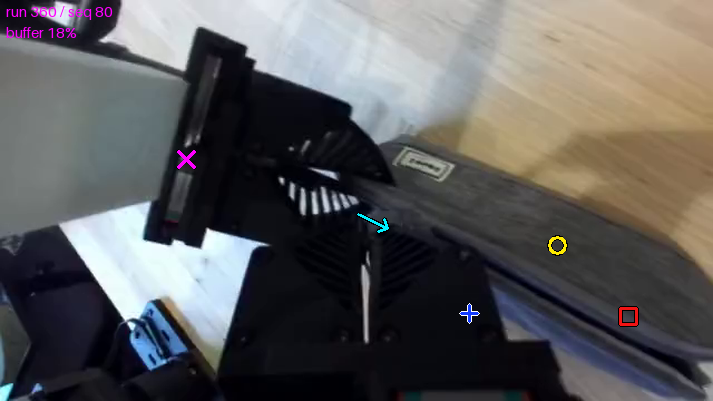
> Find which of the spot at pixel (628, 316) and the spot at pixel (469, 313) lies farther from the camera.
spot at pixel (628, 316)
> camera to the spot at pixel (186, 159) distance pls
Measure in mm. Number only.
183
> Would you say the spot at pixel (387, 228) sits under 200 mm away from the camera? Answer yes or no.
yes
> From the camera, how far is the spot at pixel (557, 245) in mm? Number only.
199
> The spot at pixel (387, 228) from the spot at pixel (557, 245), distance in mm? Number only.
94
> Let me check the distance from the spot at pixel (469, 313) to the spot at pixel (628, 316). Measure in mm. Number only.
86
